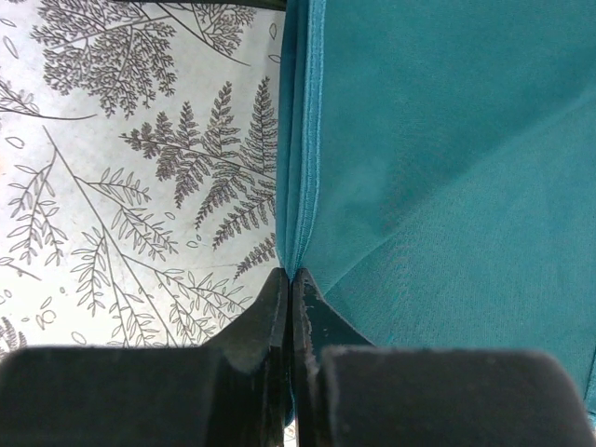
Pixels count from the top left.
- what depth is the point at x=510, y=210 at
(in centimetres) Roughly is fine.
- ~22 centimetres.
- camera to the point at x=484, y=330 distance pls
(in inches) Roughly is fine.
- ~9 inches.
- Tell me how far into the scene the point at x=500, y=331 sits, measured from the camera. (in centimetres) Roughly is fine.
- ~23 centimetres.
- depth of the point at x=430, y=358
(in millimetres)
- ~33 millimetres.
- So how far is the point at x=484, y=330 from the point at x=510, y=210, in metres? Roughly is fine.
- ~0.07 metres.
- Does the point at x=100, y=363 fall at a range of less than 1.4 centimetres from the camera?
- No.
